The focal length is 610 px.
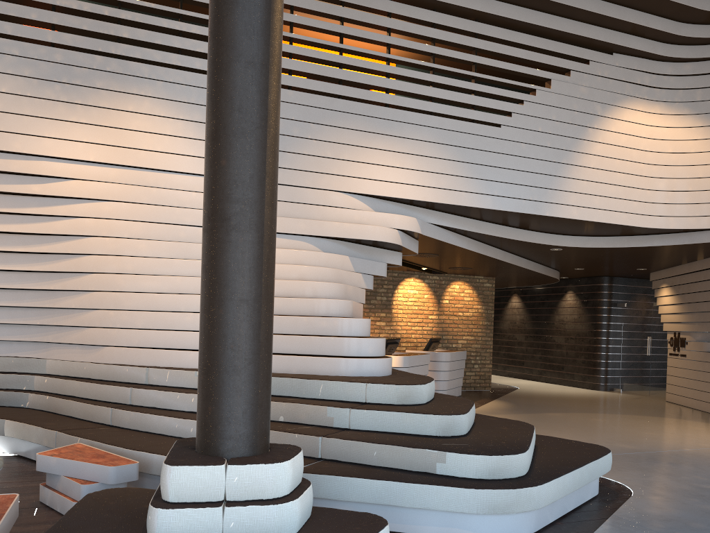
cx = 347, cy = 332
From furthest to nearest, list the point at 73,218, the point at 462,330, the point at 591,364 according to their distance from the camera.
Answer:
the point at 591,364 > the point at 462,330 > the point at 73,218

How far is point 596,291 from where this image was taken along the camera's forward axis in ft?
47.5

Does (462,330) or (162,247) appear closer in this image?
(162,247)

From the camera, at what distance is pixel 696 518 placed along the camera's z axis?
460 cm

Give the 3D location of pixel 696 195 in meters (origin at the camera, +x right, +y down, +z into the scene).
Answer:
(4.92, -1.94, 8.63)

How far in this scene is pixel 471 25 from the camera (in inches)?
298

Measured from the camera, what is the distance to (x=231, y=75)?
2963mm

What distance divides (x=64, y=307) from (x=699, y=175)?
27.6ft

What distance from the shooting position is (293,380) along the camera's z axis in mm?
5187

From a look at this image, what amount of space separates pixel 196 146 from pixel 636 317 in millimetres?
11160

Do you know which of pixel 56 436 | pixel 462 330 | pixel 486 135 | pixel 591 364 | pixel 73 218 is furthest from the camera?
pixel 591 364

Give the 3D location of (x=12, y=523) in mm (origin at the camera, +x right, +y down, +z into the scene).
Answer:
(-1771, 1006, 3225)

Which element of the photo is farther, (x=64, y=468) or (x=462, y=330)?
(x=462, y=330)

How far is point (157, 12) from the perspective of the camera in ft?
20.6

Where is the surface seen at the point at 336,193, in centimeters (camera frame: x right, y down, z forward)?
(-13, -158, 694)

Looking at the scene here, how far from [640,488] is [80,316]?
5.56 m

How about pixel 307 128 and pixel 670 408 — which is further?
pixel 670 408

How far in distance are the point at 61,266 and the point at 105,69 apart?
198cm

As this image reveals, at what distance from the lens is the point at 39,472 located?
5308mm

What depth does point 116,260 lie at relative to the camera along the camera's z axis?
19.9ft

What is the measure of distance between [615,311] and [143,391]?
12056mm

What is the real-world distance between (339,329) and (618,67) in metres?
5.90

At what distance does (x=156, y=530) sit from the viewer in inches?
108
